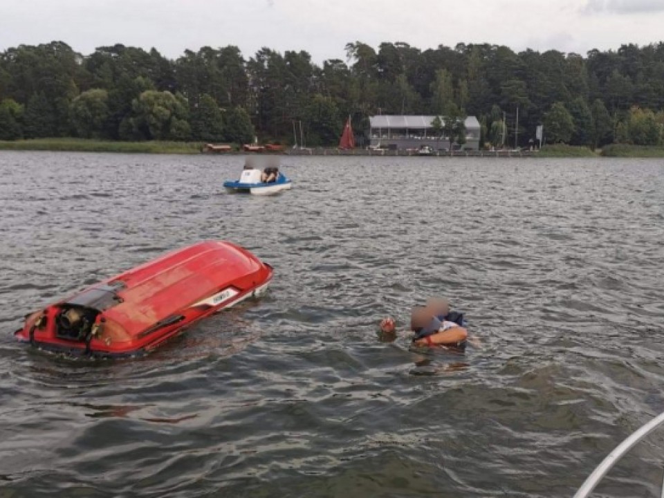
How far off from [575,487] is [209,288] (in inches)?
319

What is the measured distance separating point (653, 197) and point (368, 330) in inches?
1443

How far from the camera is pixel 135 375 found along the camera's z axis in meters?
9.88

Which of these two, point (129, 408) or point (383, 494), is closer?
point (383, 494)

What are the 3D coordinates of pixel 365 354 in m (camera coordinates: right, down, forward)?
(0.62, 1.96, 11.09)

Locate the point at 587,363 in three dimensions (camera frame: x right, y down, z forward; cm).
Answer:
(456, 204, 1077)

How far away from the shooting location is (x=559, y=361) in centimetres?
1077

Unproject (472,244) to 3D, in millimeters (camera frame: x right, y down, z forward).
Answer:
(5285, -168, 22673)

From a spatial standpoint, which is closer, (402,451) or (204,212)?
(402,451)

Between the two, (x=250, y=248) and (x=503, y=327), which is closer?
(x=503, y=327)

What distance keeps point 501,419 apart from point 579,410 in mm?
1285

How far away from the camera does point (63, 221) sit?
26.1 m

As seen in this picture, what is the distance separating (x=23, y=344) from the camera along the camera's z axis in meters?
11.1

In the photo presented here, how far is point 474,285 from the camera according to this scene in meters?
16.2

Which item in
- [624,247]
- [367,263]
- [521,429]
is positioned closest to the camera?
[521,429]

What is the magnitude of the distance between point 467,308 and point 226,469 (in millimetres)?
8250

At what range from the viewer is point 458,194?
42961 mm

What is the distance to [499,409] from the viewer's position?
8.92 m

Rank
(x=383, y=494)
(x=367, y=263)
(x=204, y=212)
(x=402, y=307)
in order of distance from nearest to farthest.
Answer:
(x=383, y=494) → (x=402, y=307) → (x=367, y=263) → (x=204, y=212)

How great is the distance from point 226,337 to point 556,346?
6.42 metres

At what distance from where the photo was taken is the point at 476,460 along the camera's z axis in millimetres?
7538

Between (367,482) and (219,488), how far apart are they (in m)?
1.73

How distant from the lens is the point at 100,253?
63.8 ft
